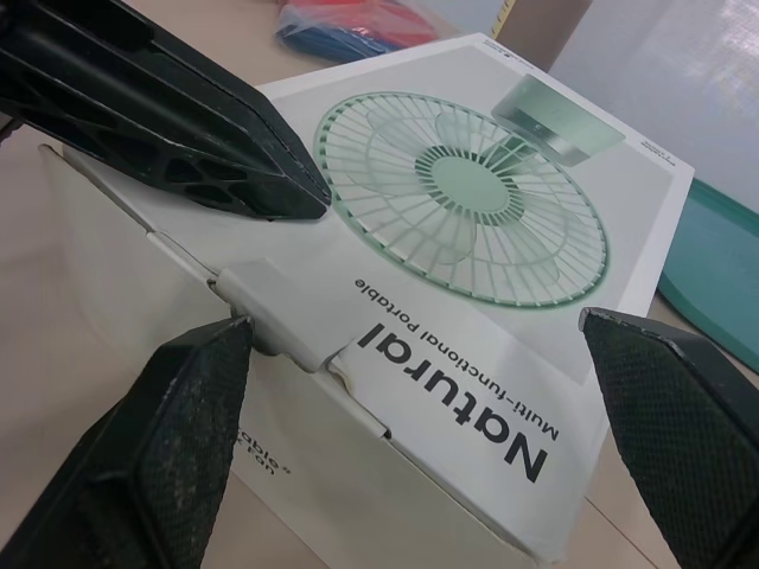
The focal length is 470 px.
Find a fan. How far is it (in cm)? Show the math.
Position in the image: (463, 202)
Opposite edges: (323, 118), (596, 282)
Span in pixels = √((596 − 323)² + (282 − 118)²) = 318 px
Physical span ≈ 10.5 cm
Depth = focal length × physical span ÷ span in pixels = 470 × 10.5 ÷ 318 = 15.5 cm
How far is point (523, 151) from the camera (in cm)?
19.0
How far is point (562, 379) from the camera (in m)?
0.114
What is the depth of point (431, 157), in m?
0.165
